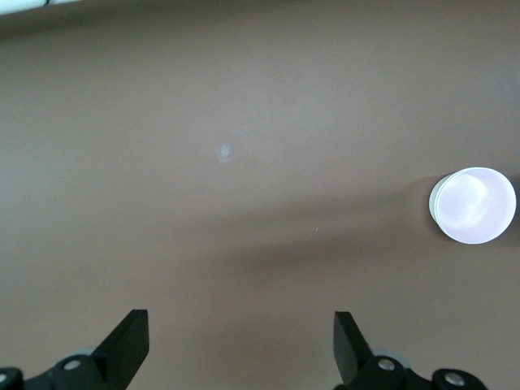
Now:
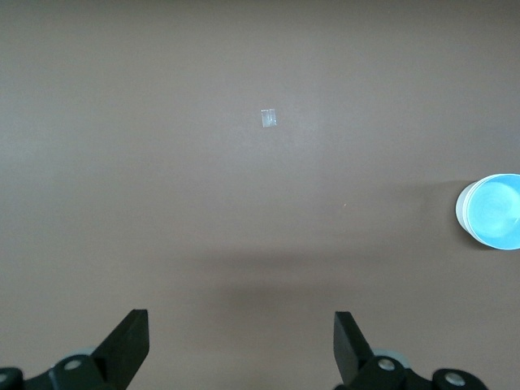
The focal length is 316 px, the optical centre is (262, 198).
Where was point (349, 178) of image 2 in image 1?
[316, 199]
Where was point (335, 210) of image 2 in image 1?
[307, 232]
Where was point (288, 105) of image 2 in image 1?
[240, 136]
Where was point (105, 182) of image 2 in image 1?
[74, 244]
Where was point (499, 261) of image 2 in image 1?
[476, 253]
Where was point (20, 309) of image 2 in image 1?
hidden
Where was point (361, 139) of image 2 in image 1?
[321, 158]
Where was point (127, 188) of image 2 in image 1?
[98, 246]
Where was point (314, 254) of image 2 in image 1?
[294, 279]
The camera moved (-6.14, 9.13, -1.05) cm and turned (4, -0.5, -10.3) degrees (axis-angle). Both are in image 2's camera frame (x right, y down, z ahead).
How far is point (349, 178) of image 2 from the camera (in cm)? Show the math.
In image 1: (316, 199)
Lens distortion: small
With the camera's turn undone = (316, 199) rotated by (-4, 0.5, 10.3) degrees = (316, 231)
Disparity in y = 231 - 178 = 53 px
Pixels from centre = 231 - 198 = 33 px
Depth = (focal length · move down - pixels from centre · move ahead) / disparity = (316 · 9.13 - 33 · (-1.05)) / 53 = (2885.08 - (-34.65)) / 53 = 2919.73 / 53 = 55.1 cm
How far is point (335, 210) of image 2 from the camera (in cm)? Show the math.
In image 1: (307, 232)
Lens distortion: small
With the camera's turn undone = (307, 232) rotated by (-4, 0.5, 10.3) degrees = (301, 262)
Disparity in y = 262 - 210 = 52 px
Pixels from centre = 262 - 198 = 64 px
Depth = (focal length · move down - pixels from centre · move ahead) / disparity = (316 · 9.13 - 64 · (-1.05)) / 52 = (2885.08 - (-67.2)) / 52 = 2952.28 / 52 = 56.8 cm
